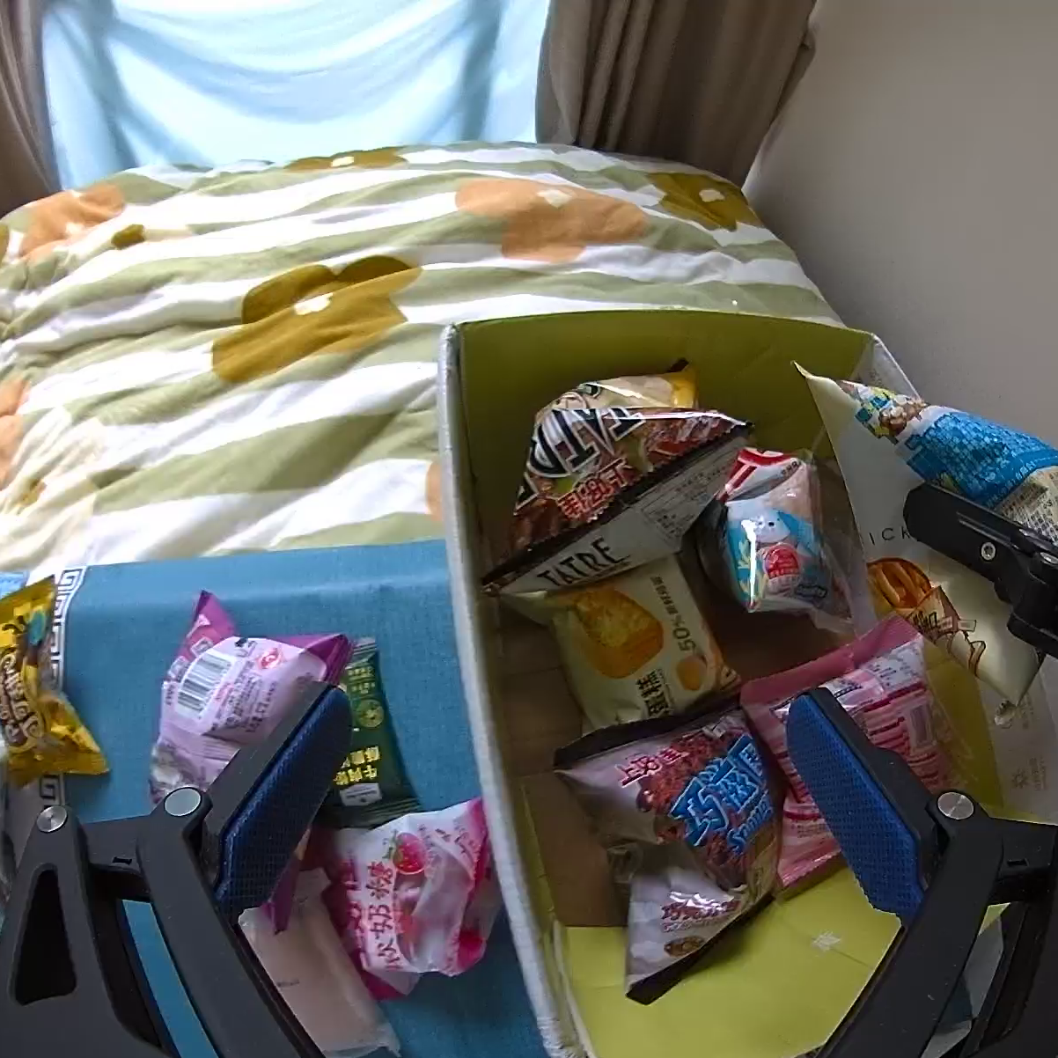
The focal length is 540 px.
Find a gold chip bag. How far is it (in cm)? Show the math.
Position in the image: (638, 645)
Opposite edges: (565, 669), (706, 622)
Size in the image = √((706 − 565)² + (669 − 622)²) = 149 px
Real size ≈ 7.2 cm
Depth = focal length × real size ÷ size in the image = 540 × 7.2 ÷ 149 = 26.1 cm
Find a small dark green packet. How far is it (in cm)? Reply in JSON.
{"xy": [369, 792], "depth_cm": 24.3}
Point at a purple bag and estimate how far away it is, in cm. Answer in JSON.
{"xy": [227, 689], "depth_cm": 18.7}
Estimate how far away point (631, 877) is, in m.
0.209
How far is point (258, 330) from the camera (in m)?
0.603
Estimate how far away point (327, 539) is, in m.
0.490
